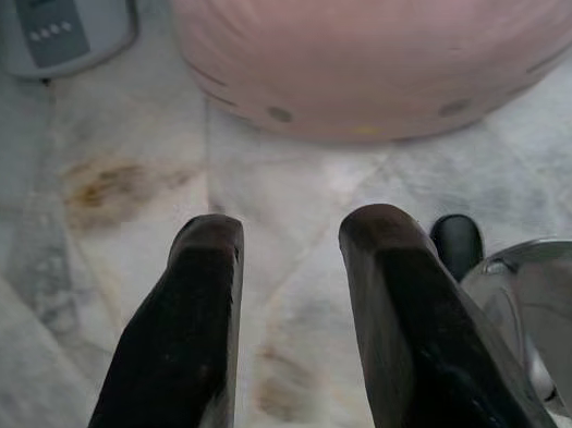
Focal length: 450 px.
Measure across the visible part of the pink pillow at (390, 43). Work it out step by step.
Real size ≈ 38.0 cm
Endpoints: (180, 43), (571, 43)
Size in the image = 571 − 180 = 391 px
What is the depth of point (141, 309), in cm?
6.6
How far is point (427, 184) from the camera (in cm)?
60.3
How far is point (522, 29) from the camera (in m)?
0.364
